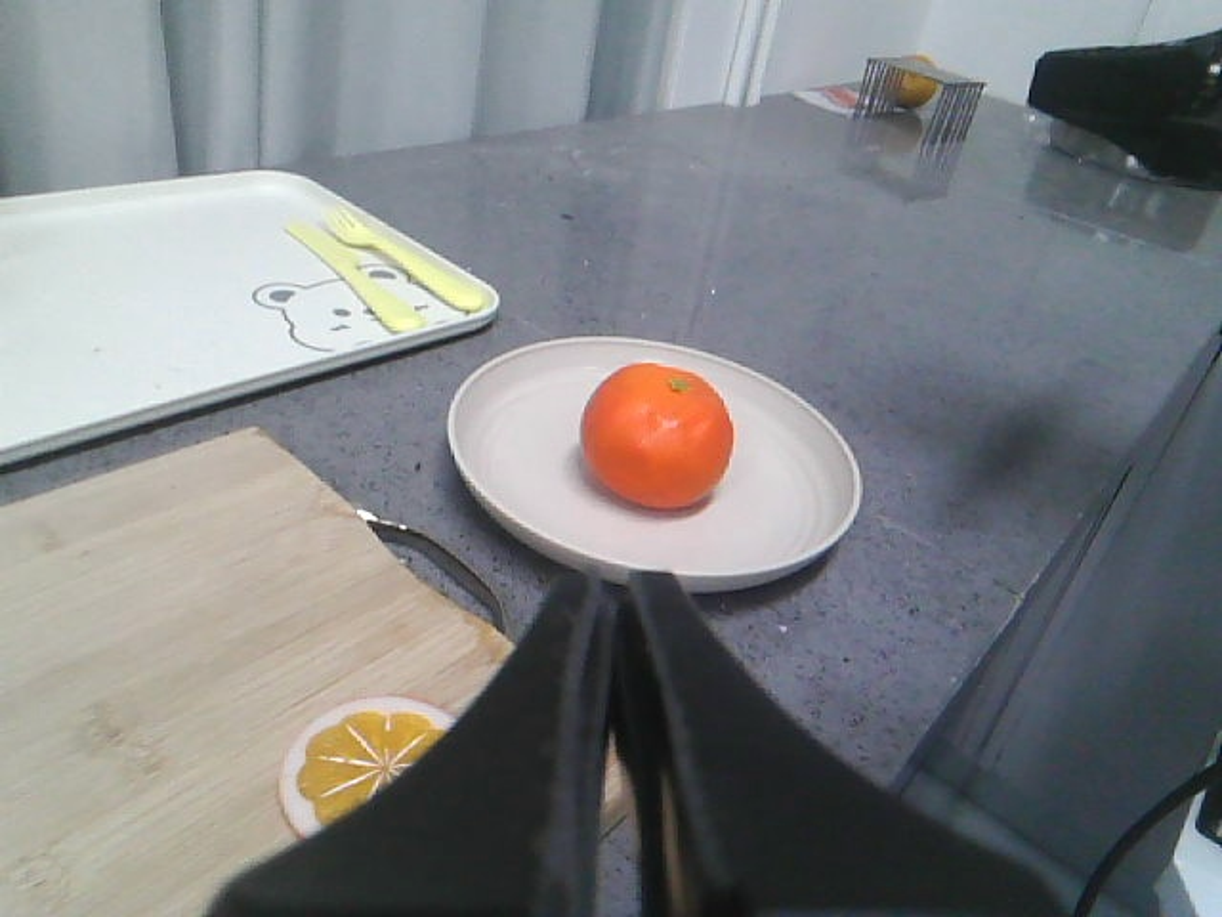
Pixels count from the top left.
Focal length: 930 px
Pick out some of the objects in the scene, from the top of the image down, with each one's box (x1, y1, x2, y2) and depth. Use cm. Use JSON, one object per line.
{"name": "orange fruit", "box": [895, 53, 938, 109], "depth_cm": 133.0}
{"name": "metal wire basket", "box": [853, 55, 985, 143], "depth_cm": 123.5}
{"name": "white tray", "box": [0, 170, 498, 464], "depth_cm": 52.9}
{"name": "yellow knife", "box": [284, 222, 426, 332], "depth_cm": 55.8}
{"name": "white plate", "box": [447, 336, 861, 592], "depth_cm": 46.4}
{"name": "orange fruit", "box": [580, 363, 733, 510], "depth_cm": 41.1}
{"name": "wooden cutting board", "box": [0, 430, 512, 915], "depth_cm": 32.4}
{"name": "orange slice", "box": [279, 697, 453, 837], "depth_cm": 28.7}

